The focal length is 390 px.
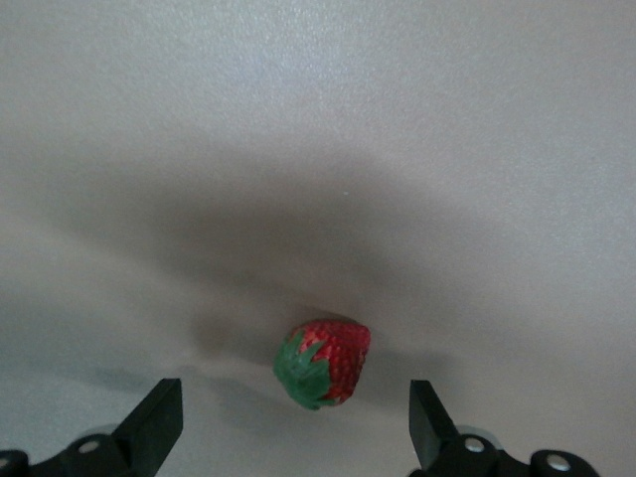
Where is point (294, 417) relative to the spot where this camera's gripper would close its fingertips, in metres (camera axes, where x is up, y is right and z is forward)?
(-0.013, -0.001, 0.001)

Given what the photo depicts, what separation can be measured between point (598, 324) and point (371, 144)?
128 millimetres

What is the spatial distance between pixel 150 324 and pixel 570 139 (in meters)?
0.171

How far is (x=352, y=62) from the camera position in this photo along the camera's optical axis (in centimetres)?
12.5

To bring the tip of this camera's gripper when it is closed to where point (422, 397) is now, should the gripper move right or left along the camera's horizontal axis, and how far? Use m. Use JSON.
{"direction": "right", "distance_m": 0.046}

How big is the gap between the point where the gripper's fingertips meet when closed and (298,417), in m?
0.013

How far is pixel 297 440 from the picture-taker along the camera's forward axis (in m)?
0.169

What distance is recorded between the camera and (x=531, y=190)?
14.4 cm

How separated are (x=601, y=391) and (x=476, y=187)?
120 mm

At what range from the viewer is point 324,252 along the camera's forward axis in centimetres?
14.3

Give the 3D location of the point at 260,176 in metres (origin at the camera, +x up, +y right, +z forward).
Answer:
(0.023, -0.021, 0.133)

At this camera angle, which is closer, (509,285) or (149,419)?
(149,419)

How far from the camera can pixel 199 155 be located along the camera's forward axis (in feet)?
0.423

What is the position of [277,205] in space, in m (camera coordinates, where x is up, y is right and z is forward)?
(0.013, -0.015, 0.136)

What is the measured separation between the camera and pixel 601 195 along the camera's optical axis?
0.483ft

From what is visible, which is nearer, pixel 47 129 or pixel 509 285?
pixel 47 129

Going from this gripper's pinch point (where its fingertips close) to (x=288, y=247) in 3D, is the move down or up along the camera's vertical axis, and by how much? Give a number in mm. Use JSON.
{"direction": "up", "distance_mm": 60}

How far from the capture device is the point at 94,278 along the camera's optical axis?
0.138m

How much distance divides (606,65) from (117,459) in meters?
0.194

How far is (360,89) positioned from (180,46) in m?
0.058

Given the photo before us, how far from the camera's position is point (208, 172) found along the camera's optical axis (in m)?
0.131

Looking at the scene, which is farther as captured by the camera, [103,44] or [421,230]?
[421,230]

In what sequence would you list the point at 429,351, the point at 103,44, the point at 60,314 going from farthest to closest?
the point at 429,351, the point at 60,314, the point at 103,44

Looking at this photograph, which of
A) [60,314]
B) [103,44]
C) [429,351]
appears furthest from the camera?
[429,351]

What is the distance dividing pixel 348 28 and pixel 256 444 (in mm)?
167

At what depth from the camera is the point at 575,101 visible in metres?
0.135

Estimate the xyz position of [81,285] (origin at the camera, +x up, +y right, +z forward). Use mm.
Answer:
(-16, -87, 138)
